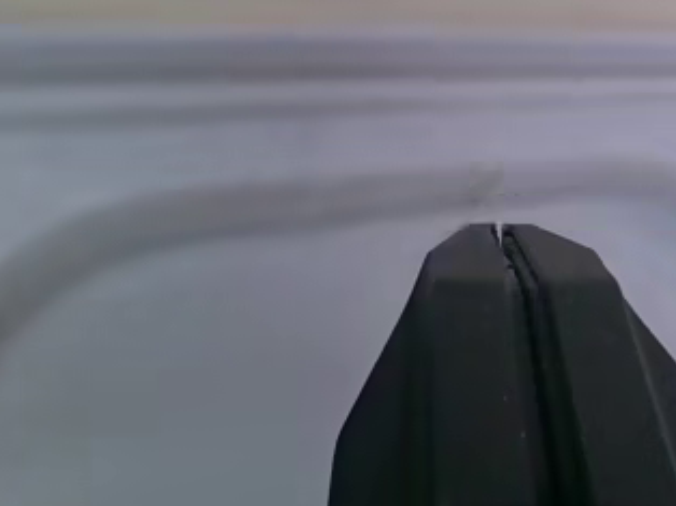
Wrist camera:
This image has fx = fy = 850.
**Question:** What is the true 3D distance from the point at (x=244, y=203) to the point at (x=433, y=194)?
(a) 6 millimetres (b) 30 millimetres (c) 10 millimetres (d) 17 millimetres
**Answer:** b

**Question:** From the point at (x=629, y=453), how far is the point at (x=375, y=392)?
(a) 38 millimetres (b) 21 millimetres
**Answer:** b

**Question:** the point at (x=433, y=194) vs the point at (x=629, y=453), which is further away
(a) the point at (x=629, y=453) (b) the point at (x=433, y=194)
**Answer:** b

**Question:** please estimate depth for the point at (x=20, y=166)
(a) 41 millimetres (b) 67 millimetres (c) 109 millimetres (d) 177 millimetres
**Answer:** c

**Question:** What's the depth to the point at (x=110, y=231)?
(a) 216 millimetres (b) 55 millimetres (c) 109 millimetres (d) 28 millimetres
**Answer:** c

